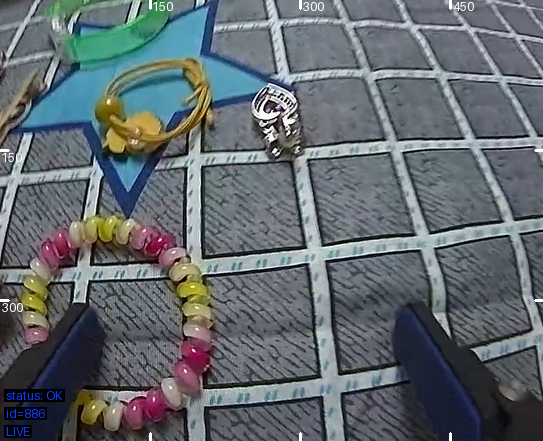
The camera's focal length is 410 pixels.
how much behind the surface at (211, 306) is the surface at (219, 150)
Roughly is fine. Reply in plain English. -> Seen from the camera, the surface at (219, 150) lies further off than the surface at (211, 306) by about 1 inch.
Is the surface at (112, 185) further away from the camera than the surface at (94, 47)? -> no
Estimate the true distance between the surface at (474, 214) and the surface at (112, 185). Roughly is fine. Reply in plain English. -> The direct distance between the surface at (474, 214) and the surface at (112, 185) works out to 5 inches.
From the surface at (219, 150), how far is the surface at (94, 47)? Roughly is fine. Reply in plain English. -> Taking depth into account, the surface at (219, 150) and the surface at (94, 47) are 4 inches apart.
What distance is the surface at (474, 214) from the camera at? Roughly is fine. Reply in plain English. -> The camera's distance to the surface at (474, 214) comes out to 5 inches.
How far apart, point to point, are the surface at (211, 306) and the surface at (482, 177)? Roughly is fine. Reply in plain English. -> From the surface at (211, 306) to the surface at (482, 177) it is 5 inches.
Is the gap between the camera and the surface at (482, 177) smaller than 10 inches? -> yes
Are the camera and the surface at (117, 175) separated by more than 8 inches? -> no
